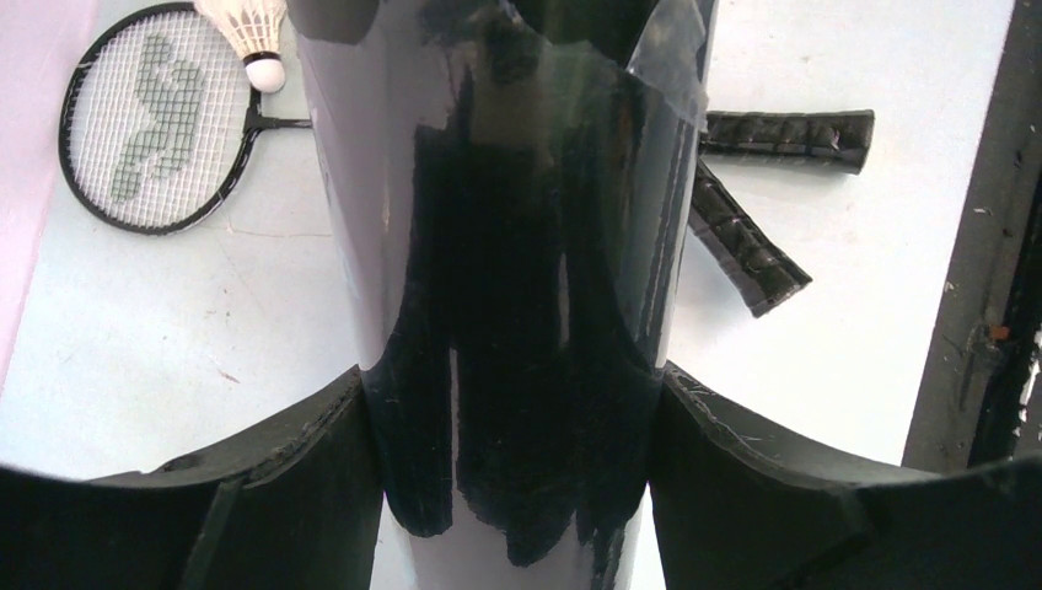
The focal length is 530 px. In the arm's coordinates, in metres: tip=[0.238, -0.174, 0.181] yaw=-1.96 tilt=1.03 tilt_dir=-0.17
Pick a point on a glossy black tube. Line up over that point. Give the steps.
Glossy black tube: pixel (508, 116)
Spot straight below the gripper: (621, 357)
Gap right in the image: about 0.029 m, ignoring height (the point only appears left of the landing spot because of the viewpoint)
Gap up in the image: about 0.031 m
Image right, in the arm's axes = (cos(yaw), sin(yaw)) = (cos(-1.96), sin(-1.96)) = (-0.379, -0.925)
Image up, in the arm's axes = (-sin(yaw), cos(yaw)) = (0.925, -0.379)
Move = gap right * image right + gap up * image up = 0.029 * (-0.379, -0.925) + 0.031 * (0.925, -0.379) = (0.018, -0.039) m
New position = tip + move = (0.238, -0.174) + (0.018, -0.039) = (0.256, -0.213) m
Distance to move = sqrt(0.018^2 + (-0.039)^2) = 0.043 m
Lined up already (within 0.02 m)? 0.043 >= 0.02, so no
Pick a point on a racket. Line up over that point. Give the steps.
Racket: pixel (826, 138)
Spot straight below the gripper: (621, 357)
Gap right in the image: about 0.109 m
Gap up in the image: about 0.108 m
Image right, in the arm's axes = (cos(yaw), sin(yaw)) = (cos(-1.96), sin(-1.96)) = (-0.379, -0.925)
Image up, in the arm's axes = (-sin(yaw), cos(yaw)) = (0.925, -0.379)
Move = gap right * image right + gap up * image up = 0.109 * (-0.379, -0.925) + 0.108 * (0.925, -0.379) = (0.059, -0.142) m
New position = tip + move = (0.238, -0.174) + (0.059, -0.142) = (0.297, -0.316) m
Distance to move = sqrt(0.059^2 + (-0.142)^2) = 0.154 m
Lined up already (within 0.02 m)? 0.154 >= 0.02, so no
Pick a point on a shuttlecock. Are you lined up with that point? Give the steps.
Shuttlecock: pixel (254, 36)
Spot straight below the gripper: (621, 357)
Gap right in the image: about -0.256 m
Gap up in the image: about 0.237 m
Image right, in the arm's axes = (cos(yaw), sin(yaw)) = (cos(-1.96), sin(-1.96)) = (-0.379, -0.925)
Image up, in the arm's axes = (-sin(yaw), cos(yaw)) = (0.925, -0.379)
Move = gap right * image right + gap up * image up = -0.256 * (-0.379, -0.925) + 0.237 * (0.925, -0.379) = (0.316, 0.147) m
New position = tip + move = (0.238, -0.174) + (0.316, 0.147) = (0.554, -0.027) m
Distance to move = sqrt(0.316^2 + 0.147^2) = 0.349 m
Lined up (within 0.02 m)? 0.349 >= 0.02, so no
